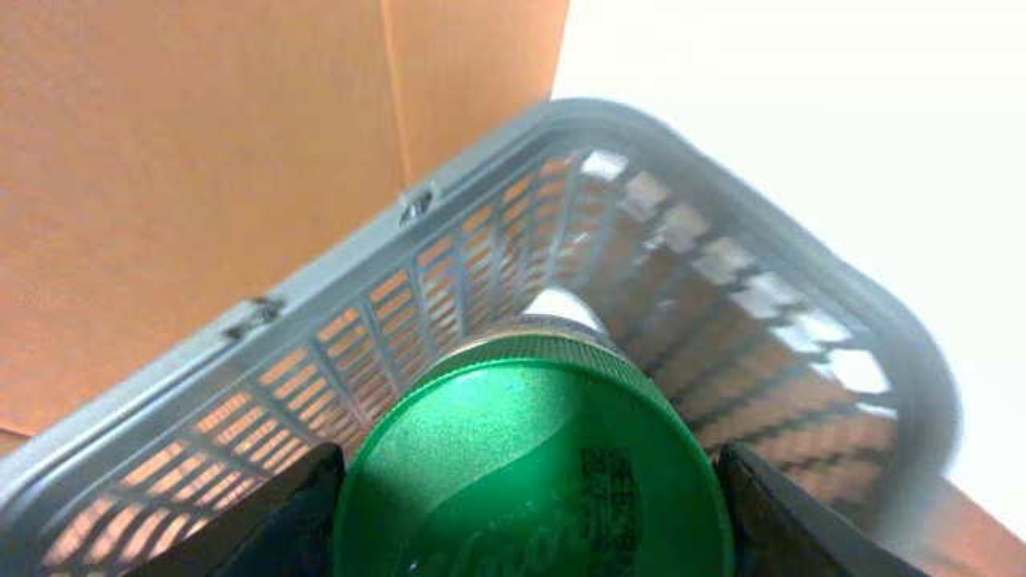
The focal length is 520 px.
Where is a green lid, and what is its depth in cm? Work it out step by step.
Position in the image: (533, 472)
Edges: (359, 453), (702, 453)
Span in pixels = 702 - 359 = 343 px
True span ≈ 5.5 cm
Depth = focal length · true span / span in pixels = 520 · 5.5 / 343 = 8.3 cm
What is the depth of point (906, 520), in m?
0.257
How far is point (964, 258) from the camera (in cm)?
41.0
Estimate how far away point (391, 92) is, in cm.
43.8
